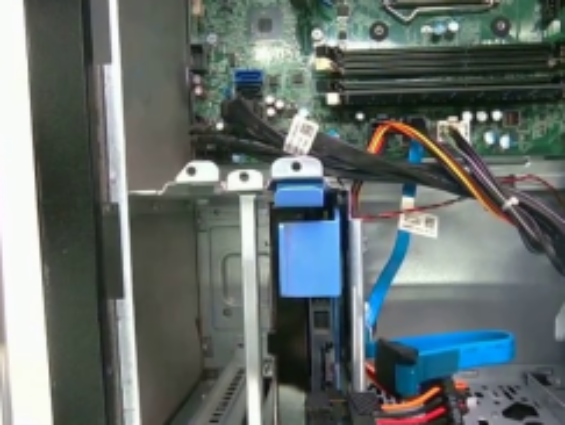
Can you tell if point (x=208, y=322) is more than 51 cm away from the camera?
no
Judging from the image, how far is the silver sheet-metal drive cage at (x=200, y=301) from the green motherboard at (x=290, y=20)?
19.4 cm
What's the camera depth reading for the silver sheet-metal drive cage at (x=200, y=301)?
32.1 cm
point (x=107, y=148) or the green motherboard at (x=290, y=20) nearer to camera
point (x=107, y=148)
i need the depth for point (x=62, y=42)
15.0 cm
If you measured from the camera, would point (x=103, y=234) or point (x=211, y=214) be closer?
point (x=103, y=234)
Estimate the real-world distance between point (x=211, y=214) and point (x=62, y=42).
18.1 cm
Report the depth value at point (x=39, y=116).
15.2 cm
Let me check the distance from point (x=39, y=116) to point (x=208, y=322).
20.1 cm
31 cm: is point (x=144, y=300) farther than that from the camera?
no
